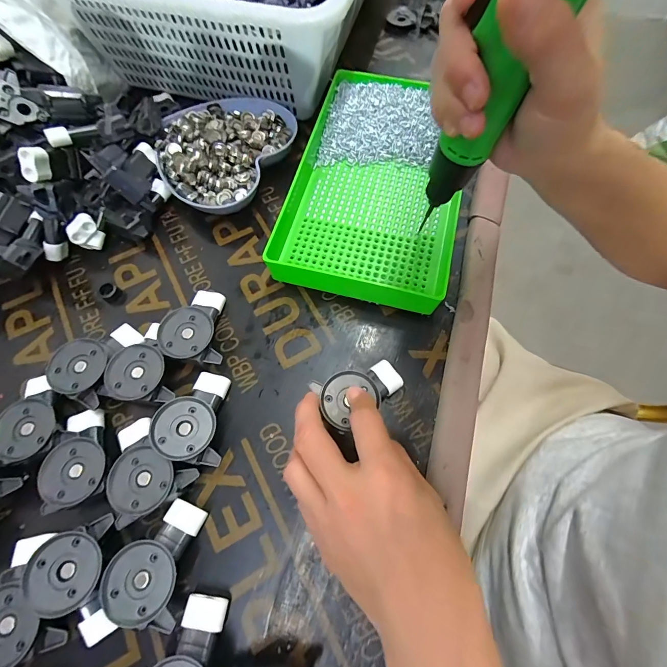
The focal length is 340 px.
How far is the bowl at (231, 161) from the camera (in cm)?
34.8
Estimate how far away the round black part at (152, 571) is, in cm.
22.2
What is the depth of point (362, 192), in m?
0.306
